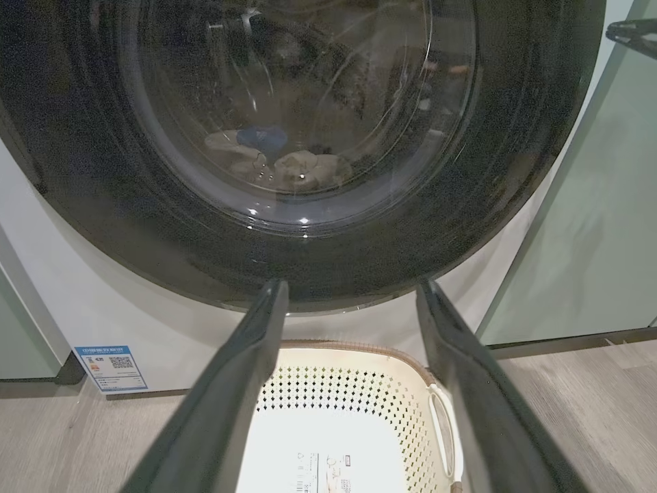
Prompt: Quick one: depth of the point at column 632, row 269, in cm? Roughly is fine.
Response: Approx. 51cm

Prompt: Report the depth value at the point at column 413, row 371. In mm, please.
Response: Approx. 455mm

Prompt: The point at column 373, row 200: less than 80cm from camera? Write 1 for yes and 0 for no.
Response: 1

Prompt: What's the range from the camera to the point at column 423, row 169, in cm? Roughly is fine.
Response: Approx. 34cm

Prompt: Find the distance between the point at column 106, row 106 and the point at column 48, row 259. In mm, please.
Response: Approx. 201mm

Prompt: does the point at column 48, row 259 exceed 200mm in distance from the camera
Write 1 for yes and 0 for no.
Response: 1

